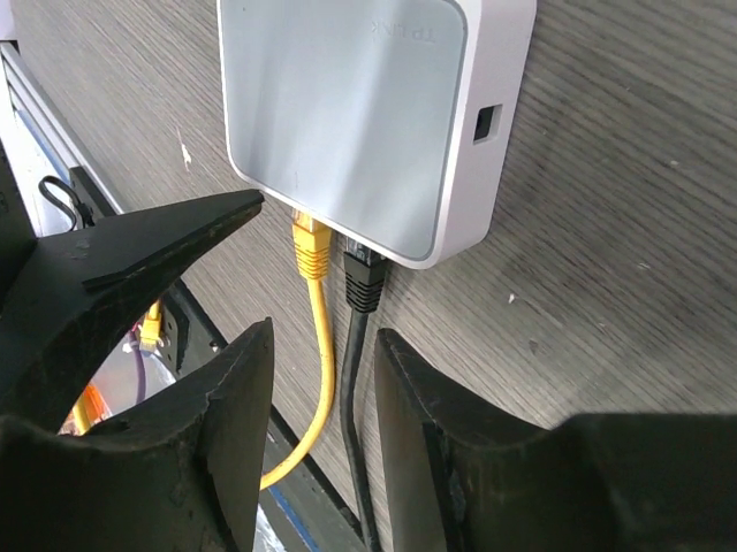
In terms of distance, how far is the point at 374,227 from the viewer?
14.2 cm

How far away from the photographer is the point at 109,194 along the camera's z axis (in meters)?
0.39

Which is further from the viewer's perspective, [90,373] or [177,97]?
[177,97]

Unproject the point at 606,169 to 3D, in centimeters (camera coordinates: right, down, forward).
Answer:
(5.3, -2.4, 11.5)

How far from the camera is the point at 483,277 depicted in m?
0.15

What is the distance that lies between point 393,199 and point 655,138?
5.9 cm

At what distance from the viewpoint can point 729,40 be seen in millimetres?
94

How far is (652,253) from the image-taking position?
0.376 ft

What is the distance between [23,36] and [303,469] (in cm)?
44.8

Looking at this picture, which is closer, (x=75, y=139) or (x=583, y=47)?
(x=583, y=47)

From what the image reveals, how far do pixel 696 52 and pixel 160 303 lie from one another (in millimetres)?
338

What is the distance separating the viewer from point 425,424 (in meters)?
0.07

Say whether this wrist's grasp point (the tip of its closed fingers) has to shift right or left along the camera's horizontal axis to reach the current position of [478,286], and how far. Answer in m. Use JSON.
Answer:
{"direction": "right", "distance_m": 0.048}

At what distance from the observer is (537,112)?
12.2 cm

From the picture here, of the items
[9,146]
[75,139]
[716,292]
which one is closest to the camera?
[716,292]

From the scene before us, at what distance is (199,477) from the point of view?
0.07m

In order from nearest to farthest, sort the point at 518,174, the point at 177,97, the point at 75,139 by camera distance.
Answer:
the point at 518,174
the point at 177,97
the point at 75,139

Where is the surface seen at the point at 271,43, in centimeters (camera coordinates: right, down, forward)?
(-2.9, -7.0, 14.7)

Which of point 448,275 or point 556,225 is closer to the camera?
point 556,225

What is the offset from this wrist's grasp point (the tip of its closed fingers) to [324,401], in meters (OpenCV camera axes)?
(-0.006, 0.041, 0.083)

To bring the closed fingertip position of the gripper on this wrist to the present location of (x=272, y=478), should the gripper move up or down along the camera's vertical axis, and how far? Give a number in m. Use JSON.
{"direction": "down", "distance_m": 0.101}

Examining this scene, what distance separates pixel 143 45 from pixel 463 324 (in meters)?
0.23

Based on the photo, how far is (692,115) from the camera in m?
0.10

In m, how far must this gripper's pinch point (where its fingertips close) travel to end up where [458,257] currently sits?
0.05

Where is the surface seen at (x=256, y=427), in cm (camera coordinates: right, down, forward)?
(-2.6, 3.5, 11.4)

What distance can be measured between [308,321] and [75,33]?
274 millimetres

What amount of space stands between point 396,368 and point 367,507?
0.17 metres
